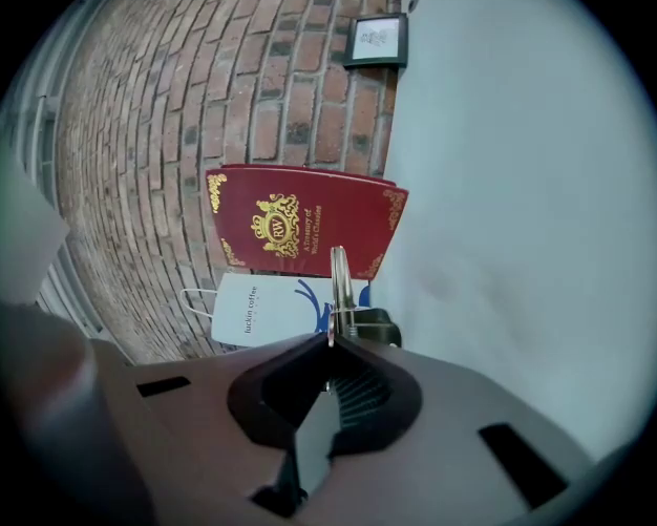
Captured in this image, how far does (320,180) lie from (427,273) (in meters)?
0.157

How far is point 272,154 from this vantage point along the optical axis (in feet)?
0.810

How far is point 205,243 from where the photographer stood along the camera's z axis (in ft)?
1.037

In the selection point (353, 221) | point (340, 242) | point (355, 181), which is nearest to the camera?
point (355, 181)

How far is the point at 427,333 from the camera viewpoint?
13.5cm

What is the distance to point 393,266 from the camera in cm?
21.9

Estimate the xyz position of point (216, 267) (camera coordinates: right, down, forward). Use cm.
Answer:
(-27.6, 1.2, 34.5)

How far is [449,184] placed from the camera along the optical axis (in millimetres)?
116

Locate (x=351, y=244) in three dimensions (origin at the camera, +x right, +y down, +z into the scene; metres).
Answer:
(0.034, -0.028, 0.235)

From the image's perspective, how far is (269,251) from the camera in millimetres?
246

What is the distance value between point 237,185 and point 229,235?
84 mm

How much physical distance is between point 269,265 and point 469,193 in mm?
280

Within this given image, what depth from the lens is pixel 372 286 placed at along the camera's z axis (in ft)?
0.937

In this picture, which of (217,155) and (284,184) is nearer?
(284,184)

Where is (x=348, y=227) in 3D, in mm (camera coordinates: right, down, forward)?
(29, -50, 216)

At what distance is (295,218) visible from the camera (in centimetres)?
20.9

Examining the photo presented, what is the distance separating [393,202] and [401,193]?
1.5 cm

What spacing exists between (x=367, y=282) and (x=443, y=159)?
0.225 m

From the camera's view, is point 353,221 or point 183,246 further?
point 183,246

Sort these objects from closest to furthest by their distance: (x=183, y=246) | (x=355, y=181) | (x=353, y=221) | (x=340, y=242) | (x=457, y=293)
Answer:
(x=457, y=293) → (x=355, y=181) → (x=353, y=221) → (x=340, y=242) → (x=183, y=246)

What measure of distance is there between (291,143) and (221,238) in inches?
8.08

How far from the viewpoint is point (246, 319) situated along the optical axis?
0.239 meters
